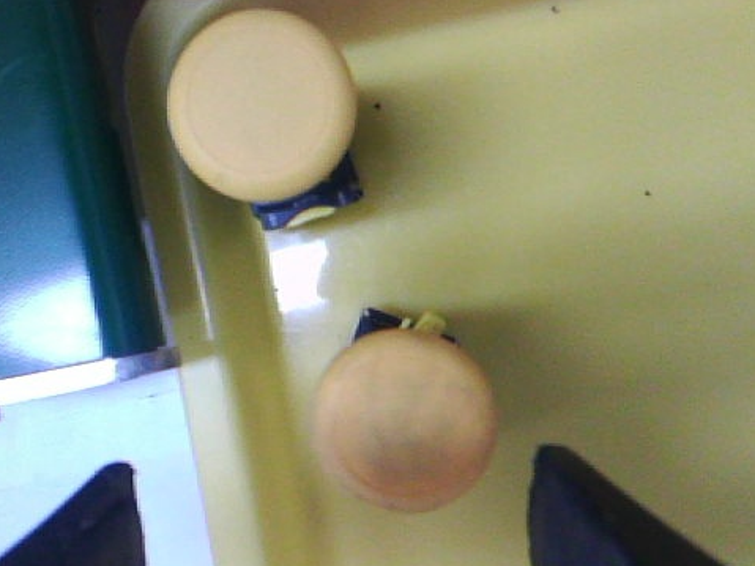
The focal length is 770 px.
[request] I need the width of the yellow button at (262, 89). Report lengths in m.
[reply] approximately 0.038 m
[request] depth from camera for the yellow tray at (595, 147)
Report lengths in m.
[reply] approximately 0.224 m
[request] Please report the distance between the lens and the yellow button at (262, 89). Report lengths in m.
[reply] approximately 0.155 m
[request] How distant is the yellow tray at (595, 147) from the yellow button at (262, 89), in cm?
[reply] approximately 11.3 cm
